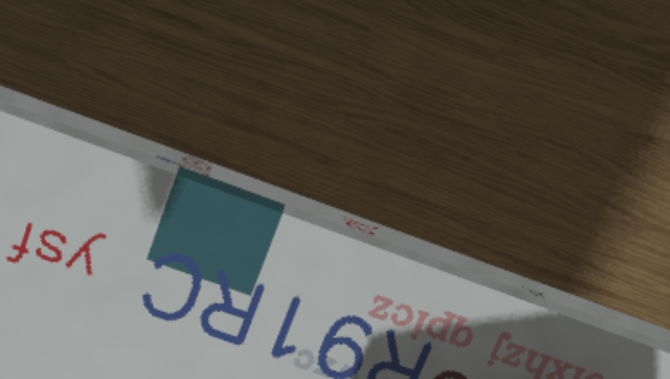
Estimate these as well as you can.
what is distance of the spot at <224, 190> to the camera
About 17.8 centimeters.
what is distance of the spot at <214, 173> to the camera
About 18.7 centimeters.
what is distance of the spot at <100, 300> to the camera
About 17.8 centimeters.
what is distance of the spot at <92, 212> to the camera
About 17.4 centimeters.
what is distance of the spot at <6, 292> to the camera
About 17.4 centimeters.
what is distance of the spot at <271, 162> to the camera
About 101.0 centimeters.
